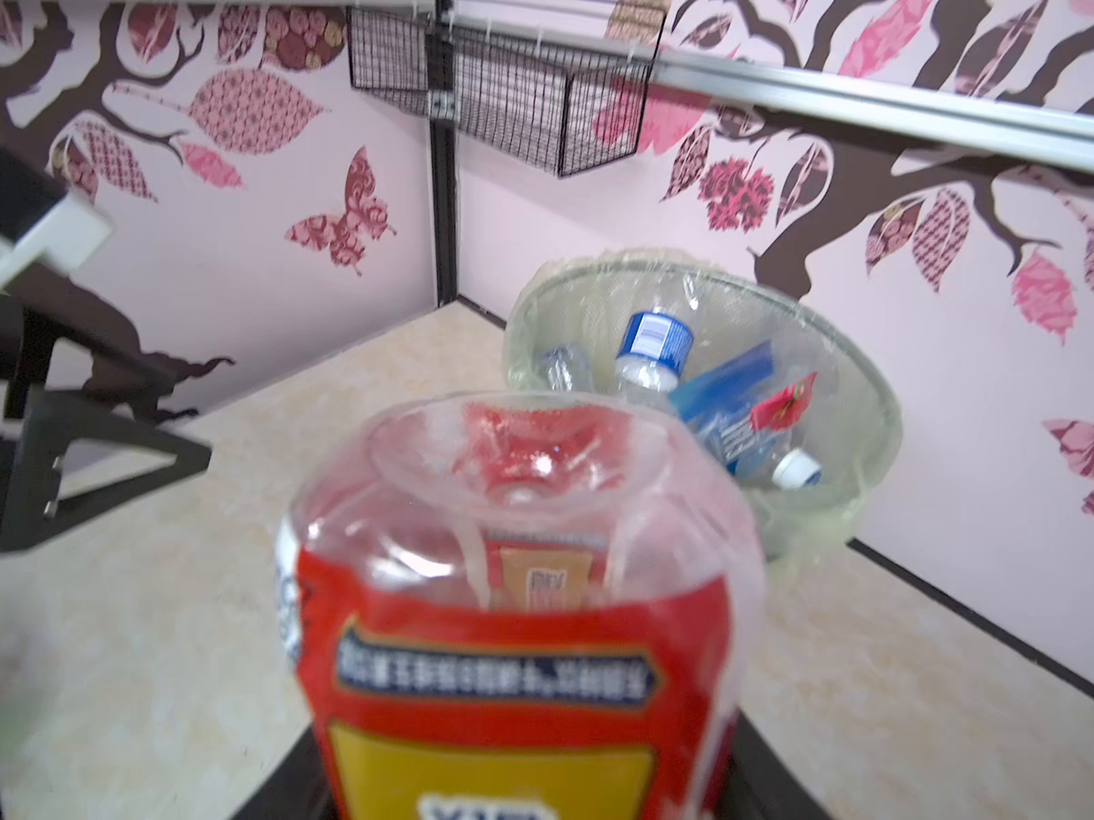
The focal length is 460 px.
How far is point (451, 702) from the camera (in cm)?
4.7
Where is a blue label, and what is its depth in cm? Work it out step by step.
Position in the image: (658, 337)
Edges: (627, 329), (689, 351)
Apparent size = √((689 − 627)² + (351 − 329)²) = 66 px
Physical size ≈ 5.3 cm
Depth = focal length × physical size ÷ apparent size = 460 × 5.3 ÷ 66 = 36.9 cm
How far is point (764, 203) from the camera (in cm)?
51.9
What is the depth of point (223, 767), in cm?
36.0
